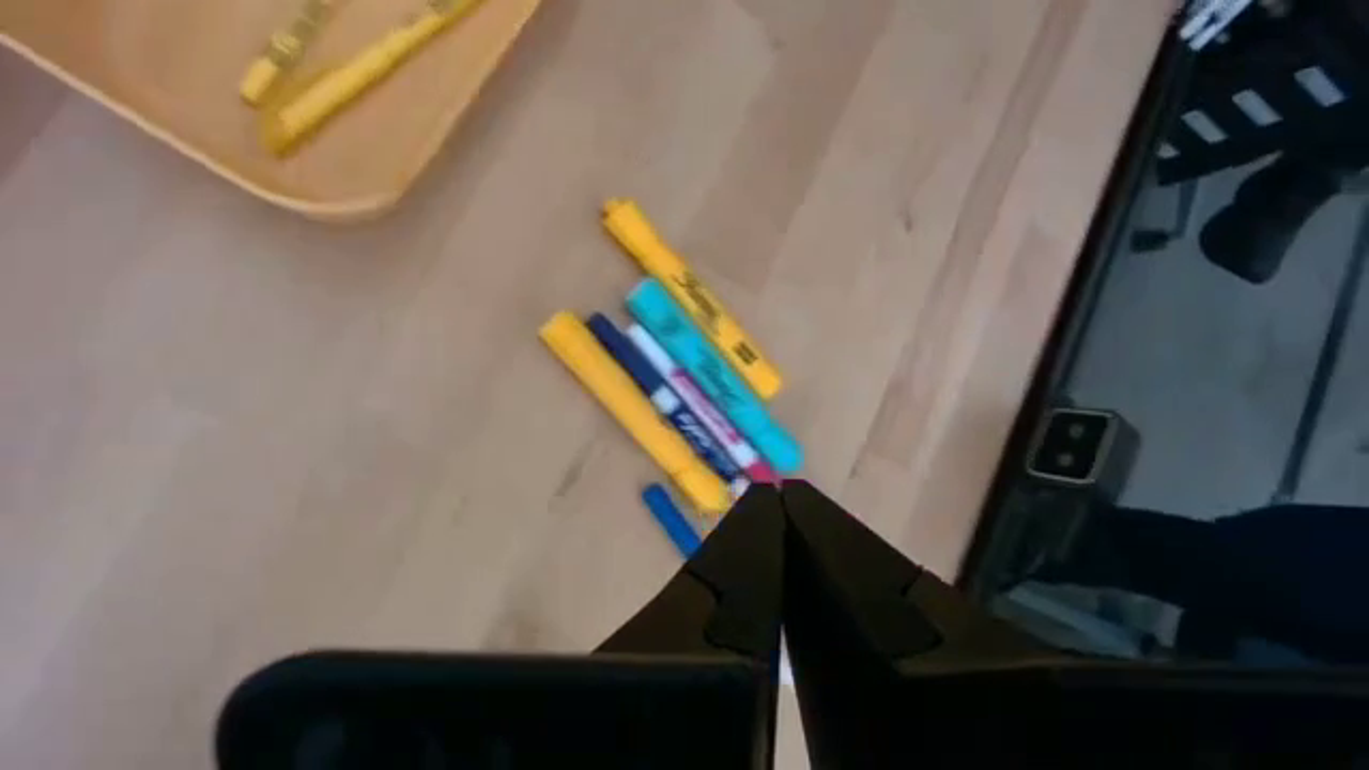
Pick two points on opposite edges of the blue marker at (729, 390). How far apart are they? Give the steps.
True span ≈ 12.2 cm
Opposite edges: (636, 287), (799, 468)
Span in the image = sqrt((799 - 636)^2 + (468 - 287)^2) = 244 px
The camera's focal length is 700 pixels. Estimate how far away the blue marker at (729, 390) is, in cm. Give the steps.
Distance = focal length * true span / span in the image = 700 * 12.2 / 244 = 35.0 cm
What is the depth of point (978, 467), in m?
0.41
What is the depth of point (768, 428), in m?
0.34
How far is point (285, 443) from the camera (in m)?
0.28
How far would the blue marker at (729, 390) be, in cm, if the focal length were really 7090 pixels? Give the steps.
Distance = focal length * true span / span in the image = 7090 * 12.2 / 244 = 354.5 cm
